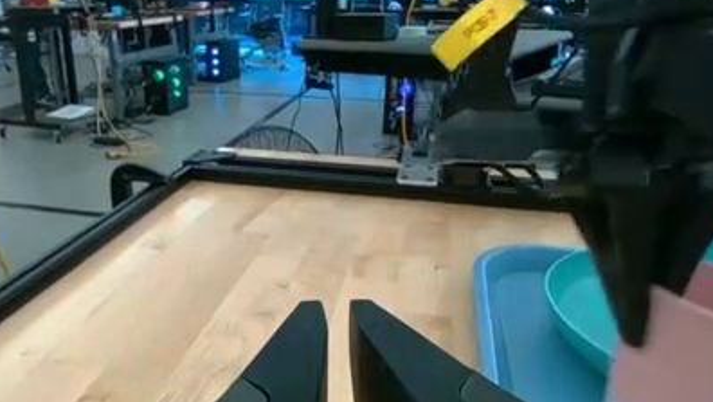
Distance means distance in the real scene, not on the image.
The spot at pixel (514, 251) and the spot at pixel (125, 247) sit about 37.9 centimetres from each other.
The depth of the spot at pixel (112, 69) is 385.1 centimetres.
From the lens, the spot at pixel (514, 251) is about 56.7 centimetres away.
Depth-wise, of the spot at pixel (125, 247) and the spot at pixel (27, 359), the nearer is the spot at pixel (27, 359).
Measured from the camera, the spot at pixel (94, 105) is 399.1 centimetres away.
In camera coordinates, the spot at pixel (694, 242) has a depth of 26.6 centimetres.
